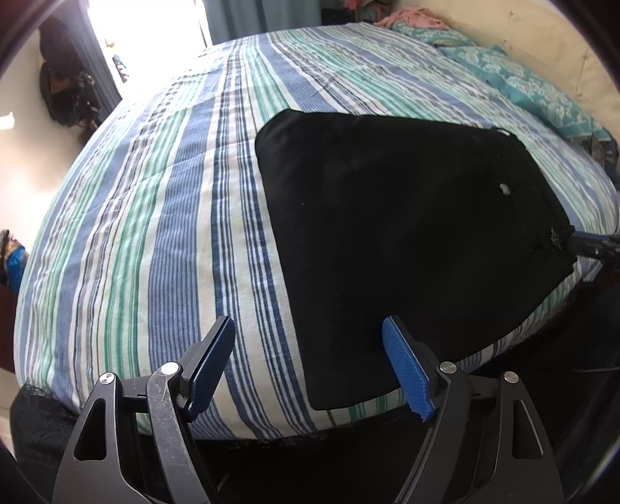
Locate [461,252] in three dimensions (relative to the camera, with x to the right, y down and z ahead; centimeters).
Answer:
(10.4, -0.4, 13.7)

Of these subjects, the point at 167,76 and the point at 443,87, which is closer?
the point at 443,87

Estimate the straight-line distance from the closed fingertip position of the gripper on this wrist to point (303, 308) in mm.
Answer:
10

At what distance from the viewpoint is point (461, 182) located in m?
0.159

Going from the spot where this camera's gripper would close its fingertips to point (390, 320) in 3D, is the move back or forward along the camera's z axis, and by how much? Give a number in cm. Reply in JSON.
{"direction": "back", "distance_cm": 2.3}

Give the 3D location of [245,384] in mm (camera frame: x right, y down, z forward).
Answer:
(-42, 87, 145)

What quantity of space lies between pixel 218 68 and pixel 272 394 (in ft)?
3.013

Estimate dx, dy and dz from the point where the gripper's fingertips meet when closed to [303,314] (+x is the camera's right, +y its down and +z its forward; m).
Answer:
(-0.002, -0.002, 0.007)

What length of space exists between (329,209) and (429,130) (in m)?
0.134

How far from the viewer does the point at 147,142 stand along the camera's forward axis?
36.3cm

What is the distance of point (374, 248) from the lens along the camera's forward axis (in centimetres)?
14.5

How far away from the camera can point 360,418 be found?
152mm

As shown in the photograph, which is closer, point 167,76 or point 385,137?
point 385,137

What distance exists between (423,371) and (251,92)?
0.540 meters

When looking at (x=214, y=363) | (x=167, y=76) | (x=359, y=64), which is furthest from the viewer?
(x=167, y=76)

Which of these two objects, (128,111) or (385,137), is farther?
(128,111)

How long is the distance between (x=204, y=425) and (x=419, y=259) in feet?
0.642

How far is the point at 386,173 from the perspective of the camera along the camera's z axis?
0.169 metres

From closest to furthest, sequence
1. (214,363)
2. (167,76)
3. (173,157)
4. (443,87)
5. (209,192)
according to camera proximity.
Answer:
(214,363), (209,192), (173,157), (443,87), (167,76)

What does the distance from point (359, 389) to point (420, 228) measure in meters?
0.108

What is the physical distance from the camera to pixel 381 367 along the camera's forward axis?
4.54 inches

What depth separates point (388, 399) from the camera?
147 mm

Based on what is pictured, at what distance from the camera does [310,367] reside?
0.124 meters

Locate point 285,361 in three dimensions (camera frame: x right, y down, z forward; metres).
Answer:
(-0.014, 0.069, 0.150)

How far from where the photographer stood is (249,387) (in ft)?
0.472

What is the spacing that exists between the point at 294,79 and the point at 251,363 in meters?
0.557

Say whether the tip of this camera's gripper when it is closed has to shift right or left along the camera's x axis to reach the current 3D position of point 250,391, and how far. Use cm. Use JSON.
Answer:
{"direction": "left", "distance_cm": 3.9}
